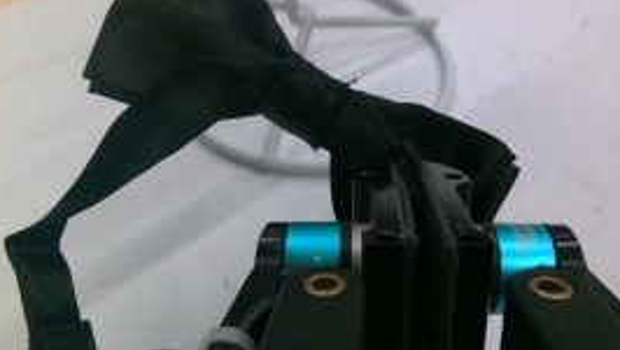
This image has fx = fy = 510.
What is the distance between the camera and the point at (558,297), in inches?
Approximately 2.6 in
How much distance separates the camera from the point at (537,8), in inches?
Approximately 11.0 in
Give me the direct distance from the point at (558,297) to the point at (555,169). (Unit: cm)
Approximately 16.5 cm
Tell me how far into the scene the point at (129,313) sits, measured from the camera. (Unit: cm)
Approximately 17.7 cm
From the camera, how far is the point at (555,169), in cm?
Approximately 21.2 cm
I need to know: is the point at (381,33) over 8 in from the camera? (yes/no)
Yes
